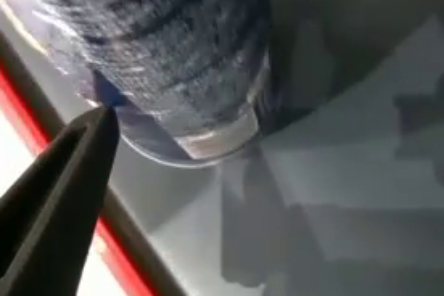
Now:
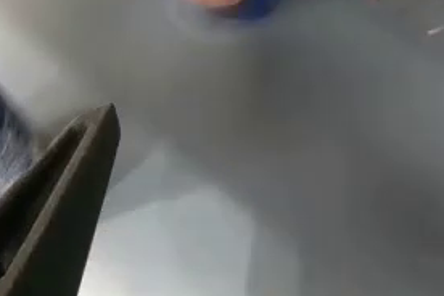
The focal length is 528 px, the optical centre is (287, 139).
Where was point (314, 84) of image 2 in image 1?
out of view
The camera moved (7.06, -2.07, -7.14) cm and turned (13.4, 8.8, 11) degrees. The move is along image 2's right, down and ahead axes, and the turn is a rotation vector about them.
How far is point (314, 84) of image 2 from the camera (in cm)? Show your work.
Same point in image 1: out of view, so can't triangulate
Depth: about 32.6 cm
